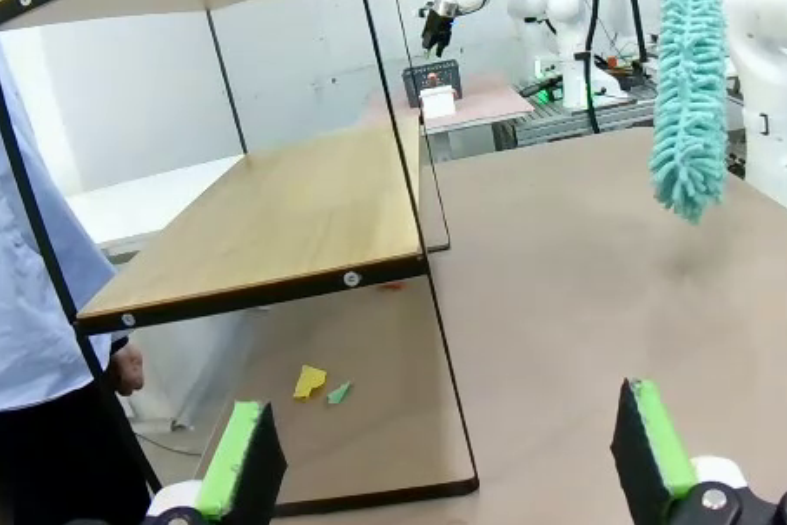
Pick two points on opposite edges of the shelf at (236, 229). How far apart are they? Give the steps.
Actual size ≈ 19.0 cm
Edge pixels: (135, 255), (407, 188)
Size in pixels = √((407 − 135)² + (255 − 188)²) = 280 px
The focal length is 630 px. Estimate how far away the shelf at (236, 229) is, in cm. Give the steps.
Distance from the camera = focal length × actual size / size in pixels = 630 × 19.0 / 280 = 42.8 cm
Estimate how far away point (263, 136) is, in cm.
356.1
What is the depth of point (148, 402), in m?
1.999
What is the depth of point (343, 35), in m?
3.434
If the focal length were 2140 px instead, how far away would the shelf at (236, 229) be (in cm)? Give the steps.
Distance from the camera = focal length × actual size / size in pixels = 2140 × 19.0 / 280 = 145.2 cm
